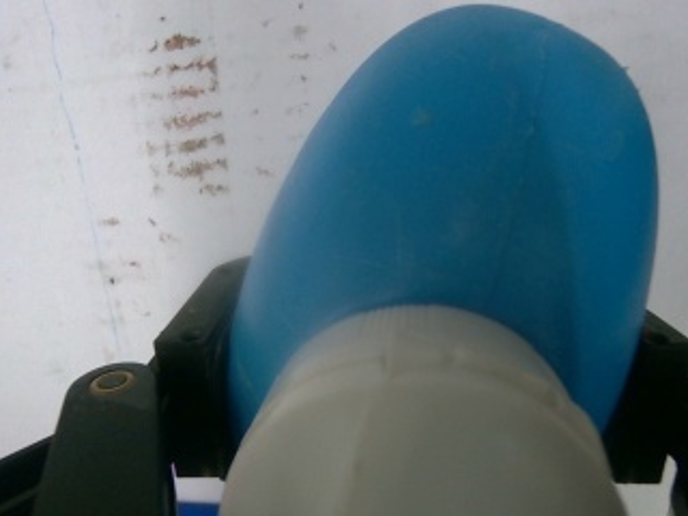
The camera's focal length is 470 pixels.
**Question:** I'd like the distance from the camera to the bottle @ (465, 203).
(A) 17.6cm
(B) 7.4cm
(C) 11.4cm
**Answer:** B

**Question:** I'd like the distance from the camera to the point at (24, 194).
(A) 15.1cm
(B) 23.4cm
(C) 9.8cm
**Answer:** B

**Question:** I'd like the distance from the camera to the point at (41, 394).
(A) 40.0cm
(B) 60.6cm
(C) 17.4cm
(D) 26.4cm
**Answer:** D

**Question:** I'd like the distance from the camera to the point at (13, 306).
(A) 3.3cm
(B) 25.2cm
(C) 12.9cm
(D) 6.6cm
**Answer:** B

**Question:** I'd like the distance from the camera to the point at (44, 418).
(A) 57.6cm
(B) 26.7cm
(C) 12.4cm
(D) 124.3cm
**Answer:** B

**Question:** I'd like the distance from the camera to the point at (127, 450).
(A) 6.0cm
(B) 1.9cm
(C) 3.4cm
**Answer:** A

